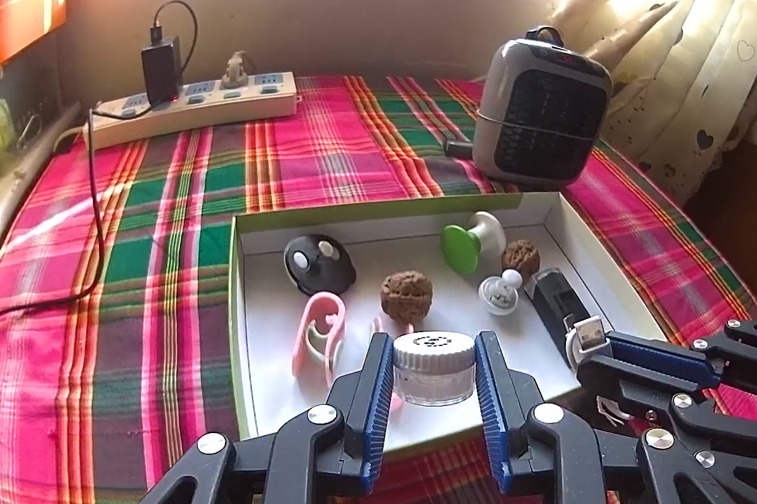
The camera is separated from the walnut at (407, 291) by 19.6 centimeters.
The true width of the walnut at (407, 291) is 2.9 centimeters.
